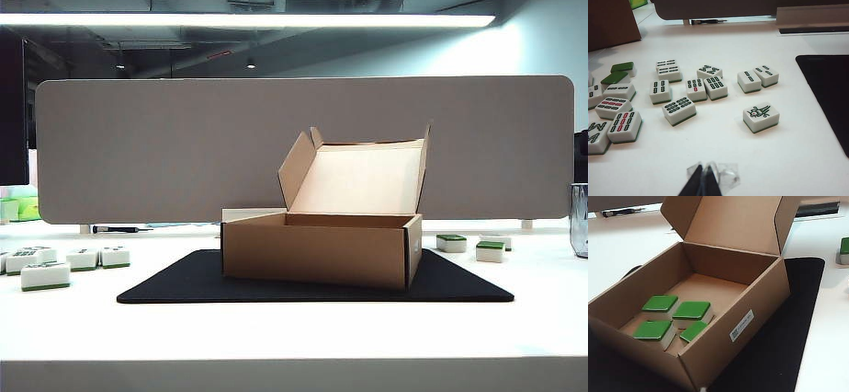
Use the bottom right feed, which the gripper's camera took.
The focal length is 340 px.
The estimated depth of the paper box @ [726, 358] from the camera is 37.9cm.
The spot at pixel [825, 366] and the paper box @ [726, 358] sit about 10.7cm from each other.
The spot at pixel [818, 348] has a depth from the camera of 36.5cm.
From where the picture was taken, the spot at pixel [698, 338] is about 33.8cm away.
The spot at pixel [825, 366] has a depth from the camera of 34.4cm.
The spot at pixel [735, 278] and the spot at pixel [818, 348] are 18.3cm apart.
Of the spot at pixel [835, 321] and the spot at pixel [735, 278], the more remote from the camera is the spot at pixel [735, 278].
